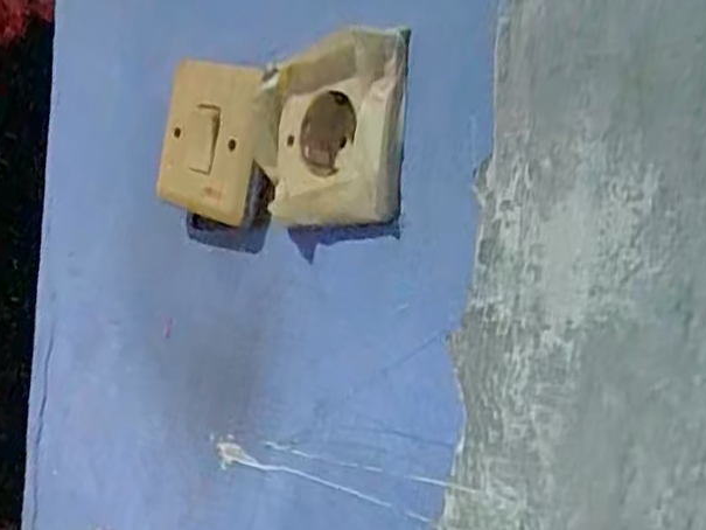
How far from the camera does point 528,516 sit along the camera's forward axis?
0.30 meters

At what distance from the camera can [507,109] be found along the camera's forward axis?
30.7cm

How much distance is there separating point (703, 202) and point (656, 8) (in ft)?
0.20

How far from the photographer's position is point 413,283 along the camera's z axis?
346 millimetres

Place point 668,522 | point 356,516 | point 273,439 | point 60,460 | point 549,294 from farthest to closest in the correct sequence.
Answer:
point 60,460 > point 273,439 > point 356,516 > point 549,294 > point 668,522

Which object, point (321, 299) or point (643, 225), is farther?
point (321, 299)

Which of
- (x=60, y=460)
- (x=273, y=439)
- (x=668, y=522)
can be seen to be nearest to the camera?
(x=668, y=522)

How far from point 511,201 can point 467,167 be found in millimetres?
27

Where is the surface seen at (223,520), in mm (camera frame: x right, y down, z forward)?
(-69, 135, 444)

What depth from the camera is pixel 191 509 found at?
468mm

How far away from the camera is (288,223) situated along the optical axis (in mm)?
397

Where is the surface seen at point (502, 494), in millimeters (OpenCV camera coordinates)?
(54, 83, 307)

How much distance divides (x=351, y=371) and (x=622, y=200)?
144mm

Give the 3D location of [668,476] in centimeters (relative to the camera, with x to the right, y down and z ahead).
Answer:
(9.6, 6.5, 26.2)

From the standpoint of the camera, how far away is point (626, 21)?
0.915 feet

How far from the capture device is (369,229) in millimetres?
360

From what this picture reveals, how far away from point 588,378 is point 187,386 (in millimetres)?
272

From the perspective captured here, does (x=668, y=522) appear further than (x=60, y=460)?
No

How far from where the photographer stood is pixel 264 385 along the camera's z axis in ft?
1.39

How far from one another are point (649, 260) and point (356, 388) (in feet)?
0.47

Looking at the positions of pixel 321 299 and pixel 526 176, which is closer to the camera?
pixel 526 176

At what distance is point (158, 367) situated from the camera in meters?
0.52

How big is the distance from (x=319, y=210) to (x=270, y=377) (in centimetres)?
9.3
